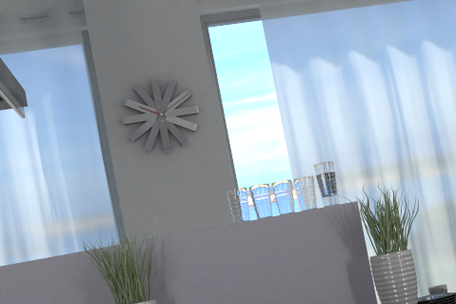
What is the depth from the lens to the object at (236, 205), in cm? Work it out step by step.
Opposite edges: (236, 189), (242, 221)
Actual size across the view: about 11.3 cm
Size in pixels = sqrt((242 - 236)^2 + (221 - 189)^2) = 33 px
Focal length: about 840 px
Depth = focal length * actual size / size in pixels = 840 * 11.3 / 33 = 287.6 cm
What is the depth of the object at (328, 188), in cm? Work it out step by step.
Opposite edges: (325, 172), (330, 205)
Actual size across the view: about 12.2 cm
Size in pixels = sqrt((330 - 325)^2 + (205 - 172)^2) = 33 px
Depth = focal length * actual size / size in pixels = 840 * 12.2 / 33 = 310.5 cm
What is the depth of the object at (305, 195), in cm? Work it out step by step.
Opposite edges: (303, 176), (309, 209)
Actual size across the view: about 11.8 cm
Size in pixels = sqrt((309 - 303)^2 + (209 - 176)^2) = 34 px
Depth = focal length * actual size / size in pixels = 840 * 11.8 / 34 = 291.5 cm
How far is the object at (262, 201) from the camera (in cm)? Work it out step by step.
Opposite edges: (259, 184), (265, 217)
Actual size across the view: about 11.8 cm
Size in pixels = sqrt((265 - 259)^2 + (217 - 184)^2) = 34 px
Depth = focal length * actual size / size in pixels = 840 * 11.8 / 34 = 291.5 cm
